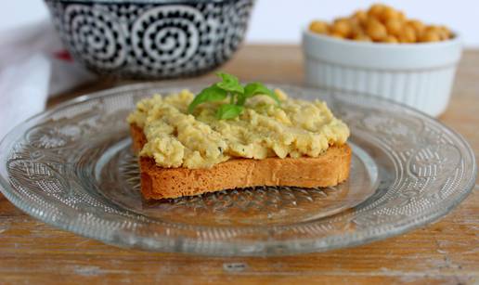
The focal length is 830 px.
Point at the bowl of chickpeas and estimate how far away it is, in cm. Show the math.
Position in the image: (384, 58)
Edges: (303, 43), (455, 69)
Span in the image = sqrt((455 - 303)^2 + (69 - 43)^2) = 154 px
Physical span: about 8.8 cm
Depth = focal length * physical span / span in the image = 830 * 8.8 / 154 = 47.4 cm
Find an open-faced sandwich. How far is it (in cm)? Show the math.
Position in the image: (236, 140)
Edges: (134, 140), (345, 140)
Span in the image = 345 - 134 = 211 px
Physical span: about 9.2 cm
Depth = focal length * physical span / span in the image = 830 * 9.2 / 211 = 36.2 cm
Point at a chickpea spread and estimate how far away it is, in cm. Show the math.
Position in the image: (237, 132)
Edges: (129, 123), (348, 130)
Span in the image = sqrt((348 - 129)^2 + (130 - 123)^2) = 219 px
Physical span: about 9.5 cm
Depth = focal length * physical span / span in the image = 830 * 9.5 / 219 = 36.0 cm
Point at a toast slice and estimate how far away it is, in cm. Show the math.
Position in the image: (239, 173)
Edges: (141, 176), (347, 169)
Span in the image = sqrt((347 - 141)^2 + (176 - 169)^2) = 206 px
Physical span: about 9.0 cm
Depth = focal length * physical span / span in the image = 830 * 9.0 / 206 = 36.3 cm
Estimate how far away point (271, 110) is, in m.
0.372
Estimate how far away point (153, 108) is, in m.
0.384
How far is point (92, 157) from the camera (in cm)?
38.7
